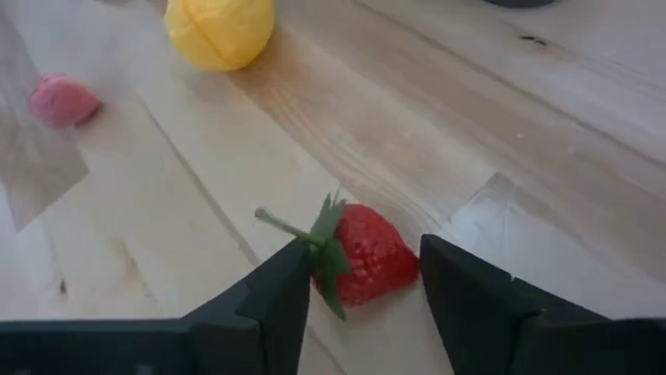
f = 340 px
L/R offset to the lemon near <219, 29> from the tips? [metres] Left by 0.062 m
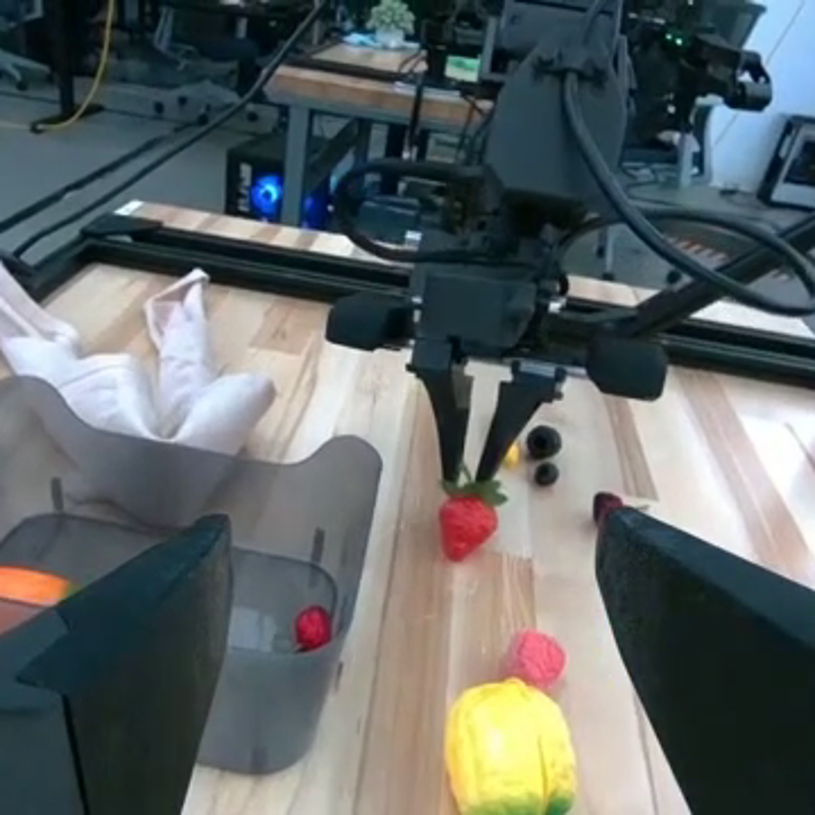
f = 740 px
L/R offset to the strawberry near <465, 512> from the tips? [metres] Right by 0.056 m
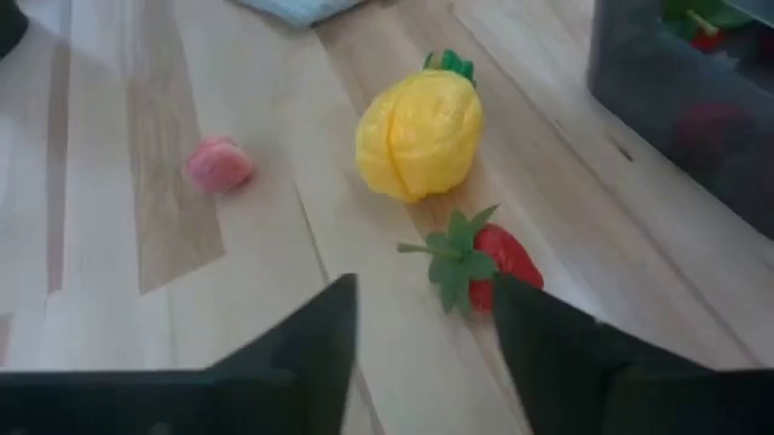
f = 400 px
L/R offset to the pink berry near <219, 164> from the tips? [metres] Left by 0.092 m
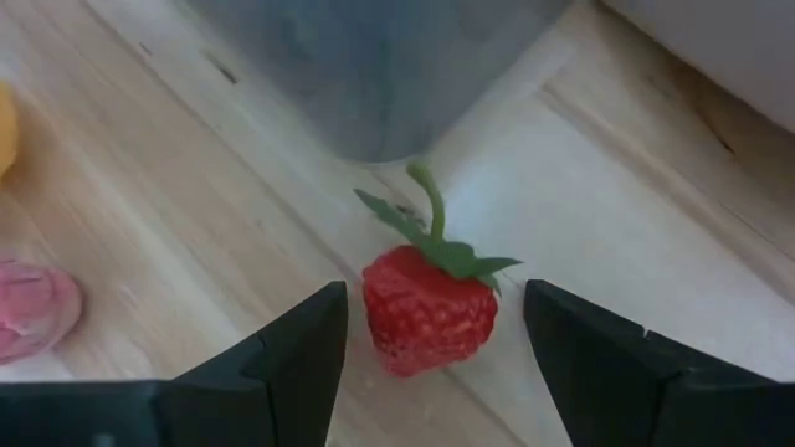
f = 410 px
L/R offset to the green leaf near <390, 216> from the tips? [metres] Left by 0.013 m
